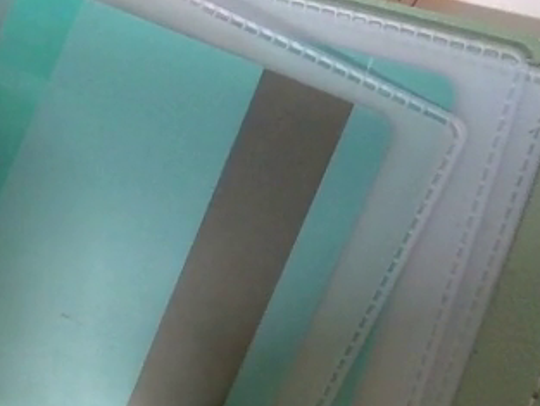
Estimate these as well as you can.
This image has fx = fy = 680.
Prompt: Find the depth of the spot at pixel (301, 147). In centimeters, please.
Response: Approximately 9.1 cm

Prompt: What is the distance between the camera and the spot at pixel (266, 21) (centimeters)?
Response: Approximately 9.4 cm

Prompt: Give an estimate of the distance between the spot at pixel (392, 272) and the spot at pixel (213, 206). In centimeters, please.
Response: Approximately 2.5 cm

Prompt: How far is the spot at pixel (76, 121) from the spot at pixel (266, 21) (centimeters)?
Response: Approximately 3.0 cm

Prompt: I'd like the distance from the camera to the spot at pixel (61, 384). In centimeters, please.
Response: Approximately 9.3 cm

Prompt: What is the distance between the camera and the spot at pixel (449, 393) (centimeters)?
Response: Approximately 9.0 cm

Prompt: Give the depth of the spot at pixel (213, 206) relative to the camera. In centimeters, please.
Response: Approximately 9.2 cm

